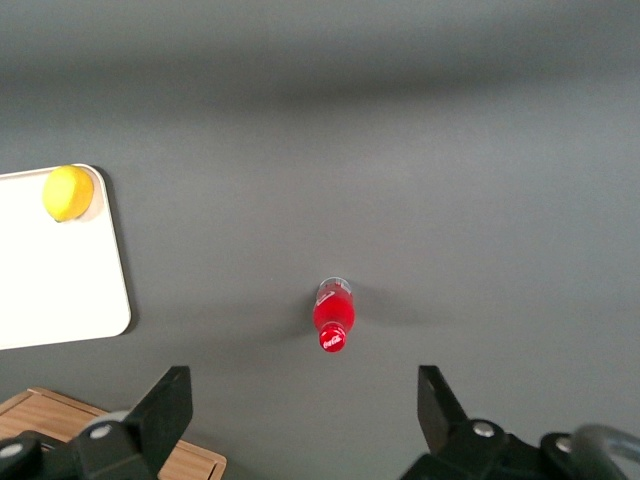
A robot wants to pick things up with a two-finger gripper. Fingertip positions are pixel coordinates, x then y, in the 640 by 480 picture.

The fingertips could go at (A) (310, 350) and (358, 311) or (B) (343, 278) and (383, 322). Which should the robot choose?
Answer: A

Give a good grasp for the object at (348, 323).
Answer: [[310, 322], [354, 334]]

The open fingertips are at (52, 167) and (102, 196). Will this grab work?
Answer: Yes

